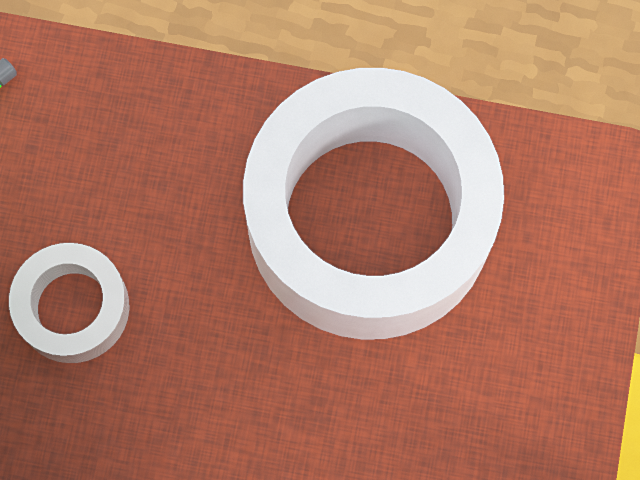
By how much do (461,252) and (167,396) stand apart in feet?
0.481

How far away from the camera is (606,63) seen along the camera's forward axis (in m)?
1.533

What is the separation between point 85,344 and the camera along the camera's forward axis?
26.09 inches

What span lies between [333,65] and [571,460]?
2.982 feet

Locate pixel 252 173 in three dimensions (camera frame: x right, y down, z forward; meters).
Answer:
(-0.029, -0.029, 0.653)

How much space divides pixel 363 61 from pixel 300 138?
888 mm

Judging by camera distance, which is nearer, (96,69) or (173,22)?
(96,69)

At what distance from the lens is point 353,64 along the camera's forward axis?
1.532 m

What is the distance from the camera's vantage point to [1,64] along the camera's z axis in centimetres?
70.5

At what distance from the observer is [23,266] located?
26.44 inches

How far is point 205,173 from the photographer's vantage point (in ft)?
2.306

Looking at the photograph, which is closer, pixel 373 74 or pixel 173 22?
pixel 373 74

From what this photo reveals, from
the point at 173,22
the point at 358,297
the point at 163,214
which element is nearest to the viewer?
the point at 358,297

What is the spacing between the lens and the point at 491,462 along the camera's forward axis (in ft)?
2.196

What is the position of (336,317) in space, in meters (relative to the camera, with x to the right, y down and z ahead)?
(0.007, 0.033, 0.648)

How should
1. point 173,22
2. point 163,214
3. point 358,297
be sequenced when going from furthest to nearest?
point 173,22, point 163,214, point 358,297

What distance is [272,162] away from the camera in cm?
65.4

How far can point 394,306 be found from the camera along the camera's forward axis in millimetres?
638

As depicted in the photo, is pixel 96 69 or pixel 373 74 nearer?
pixel 373 74

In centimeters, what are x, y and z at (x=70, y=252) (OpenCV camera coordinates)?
(-11.1, 0.6, 67.3)

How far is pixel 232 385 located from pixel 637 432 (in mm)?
181

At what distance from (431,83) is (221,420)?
17.5cm

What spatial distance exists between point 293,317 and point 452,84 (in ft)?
2.869
